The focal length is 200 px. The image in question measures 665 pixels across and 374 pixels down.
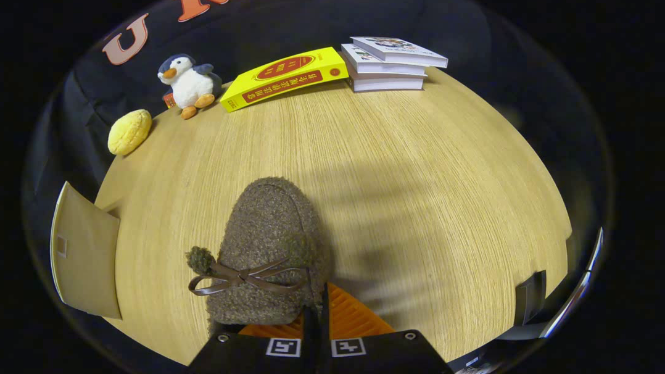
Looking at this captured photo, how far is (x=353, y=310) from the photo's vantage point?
9.9cm

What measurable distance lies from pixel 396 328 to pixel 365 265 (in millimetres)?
80

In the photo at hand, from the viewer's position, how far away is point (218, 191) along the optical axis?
0.806 feet

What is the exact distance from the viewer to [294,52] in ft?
1.669

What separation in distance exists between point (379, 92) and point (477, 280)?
365 mm

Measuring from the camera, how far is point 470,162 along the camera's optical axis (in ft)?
0.763

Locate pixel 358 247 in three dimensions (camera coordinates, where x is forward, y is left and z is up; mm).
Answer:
(189, -26, -67)

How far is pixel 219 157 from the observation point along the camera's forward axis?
28.2 centimetres

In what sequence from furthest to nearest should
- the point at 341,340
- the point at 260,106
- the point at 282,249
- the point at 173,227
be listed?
the point at 260,106, the point at 173,227, the point at 282,249, the point at 341,340

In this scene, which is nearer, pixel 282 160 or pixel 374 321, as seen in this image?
pixel 374 321

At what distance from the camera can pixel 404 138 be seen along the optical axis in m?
0.262

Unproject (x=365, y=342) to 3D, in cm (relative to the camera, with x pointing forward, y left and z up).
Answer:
(6.1, -1.6, -7.5)

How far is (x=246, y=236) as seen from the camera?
12.4cm

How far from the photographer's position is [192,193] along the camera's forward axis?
25.0cm

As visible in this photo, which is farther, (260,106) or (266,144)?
(260,106)

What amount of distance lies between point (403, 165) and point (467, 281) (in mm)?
170

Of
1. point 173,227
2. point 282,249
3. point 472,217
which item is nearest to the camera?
point 282,249

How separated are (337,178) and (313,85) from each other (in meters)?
0.275

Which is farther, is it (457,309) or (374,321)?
(457,309)

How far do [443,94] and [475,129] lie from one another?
0.407ft

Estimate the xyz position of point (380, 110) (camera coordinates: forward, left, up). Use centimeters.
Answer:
(30.2, -7.9, 14.4)

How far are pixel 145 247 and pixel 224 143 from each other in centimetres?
24.4

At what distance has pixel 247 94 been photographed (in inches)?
13.15
